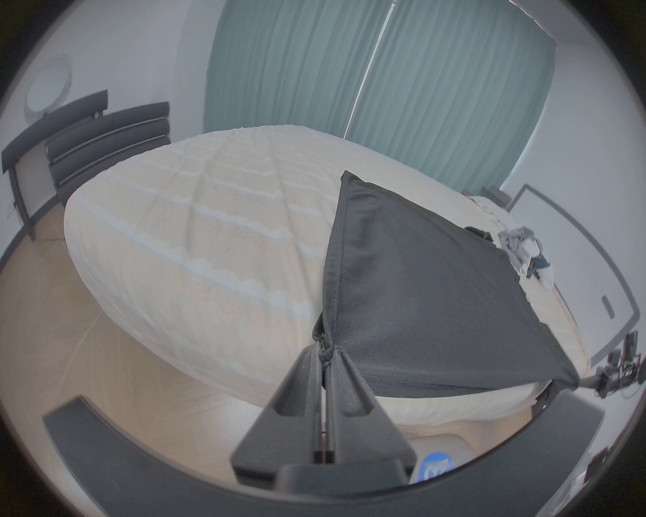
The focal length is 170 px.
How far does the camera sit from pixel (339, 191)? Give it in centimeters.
34.3 cm

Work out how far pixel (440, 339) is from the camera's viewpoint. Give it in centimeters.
14.7 cm

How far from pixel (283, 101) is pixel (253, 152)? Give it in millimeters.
1500 mm

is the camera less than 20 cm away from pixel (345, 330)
Yes

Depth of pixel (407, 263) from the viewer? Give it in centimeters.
21.8 cm

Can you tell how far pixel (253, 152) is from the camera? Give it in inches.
15.3 in

